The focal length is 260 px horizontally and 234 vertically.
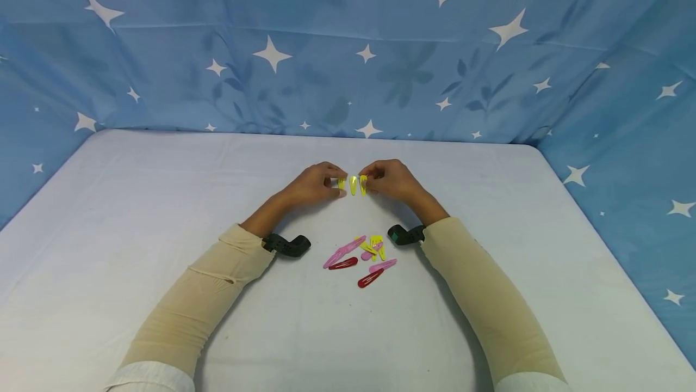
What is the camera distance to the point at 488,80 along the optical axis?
0.477 metres

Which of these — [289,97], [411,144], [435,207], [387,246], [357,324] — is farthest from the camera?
[411,144]

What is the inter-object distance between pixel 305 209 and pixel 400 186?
172mm

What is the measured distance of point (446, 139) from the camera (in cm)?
60.6

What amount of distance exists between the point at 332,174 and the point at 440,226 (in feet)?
0.690

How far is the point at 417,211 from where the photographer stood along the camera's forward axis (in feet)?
1.310

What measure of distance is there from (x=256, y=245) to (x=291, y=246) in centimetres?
5.3

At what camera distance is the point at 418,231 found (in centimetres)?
39.7

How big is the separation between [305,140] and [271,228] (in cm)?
29.4

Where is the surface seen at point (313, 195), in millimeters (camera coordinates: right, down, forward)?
(-49, 0, 419)

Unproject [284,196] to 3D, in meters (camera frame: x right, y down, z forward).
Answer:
(-0.092, 0.001, 0.396)

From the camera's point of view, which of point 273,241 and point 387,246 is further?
point 387,246

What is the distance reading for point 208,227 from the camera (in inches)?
17.01

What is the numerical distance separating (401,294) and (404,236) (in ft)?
0.311

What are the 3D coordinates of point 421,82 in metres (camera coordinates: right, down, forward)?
(0.144, -0.233, 0.471)

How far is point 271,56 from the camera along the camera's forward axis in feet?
1.430

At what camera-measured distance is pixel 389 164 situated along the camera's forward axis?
1.476ft

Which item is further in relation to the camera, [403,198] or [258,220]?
[403,198]

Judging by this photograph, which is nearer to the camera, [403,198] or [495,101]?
[403,198]

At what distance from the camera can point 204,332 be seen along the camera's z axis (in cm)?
29.9

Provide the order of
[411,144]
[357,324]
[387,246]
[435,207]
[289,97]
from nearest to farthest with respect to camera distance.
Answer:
[357,324], [435,207], [387,246], [289,97], [411,144]

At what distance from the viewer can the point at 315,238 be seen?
1.404 ft

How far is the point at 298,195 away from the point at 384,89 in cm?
27.9
